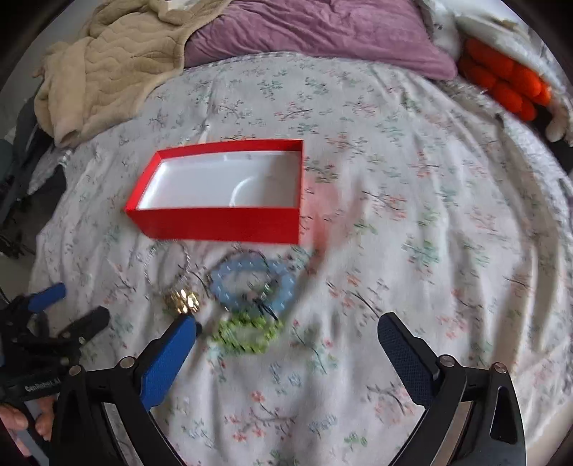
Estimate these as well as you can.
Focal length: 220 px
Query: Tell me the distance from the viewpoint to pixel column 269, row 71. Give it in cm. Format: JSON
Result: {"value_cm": 31.9}
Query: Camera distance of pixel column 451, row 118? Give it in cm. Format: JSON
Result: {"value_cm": 26.7}
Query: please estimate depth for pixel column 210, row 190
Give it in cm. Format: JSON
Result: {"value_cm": 21.0}
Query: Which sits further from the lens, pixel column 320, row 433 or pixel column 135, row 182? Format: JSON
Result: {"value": "pixel column 135, row 182"}
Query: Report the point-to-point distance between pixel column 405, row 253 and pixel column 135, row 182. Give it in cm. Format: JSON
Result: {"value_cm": 37.0}
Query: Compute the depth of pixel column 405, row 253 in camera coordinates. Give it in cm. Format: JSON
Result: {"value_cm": 20.0}
